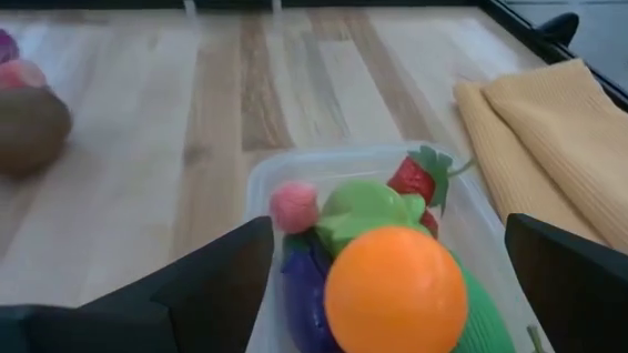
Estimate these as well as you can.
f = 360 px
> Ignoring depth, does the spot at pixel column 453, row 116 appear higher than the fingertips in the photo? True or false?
true
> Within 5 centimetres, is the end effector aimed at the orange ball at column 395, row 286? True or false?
true
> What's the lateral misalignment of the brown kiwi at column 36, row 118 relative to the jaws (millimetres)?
left by 220 millimetres
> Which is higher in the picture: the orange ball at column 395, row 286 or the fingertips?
the fingertips
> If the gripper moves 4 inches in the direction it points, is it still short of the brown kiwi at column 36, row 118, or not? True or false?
true
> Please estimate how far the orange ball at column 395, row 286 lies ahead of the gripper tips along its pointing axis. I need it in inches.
0.2 inches
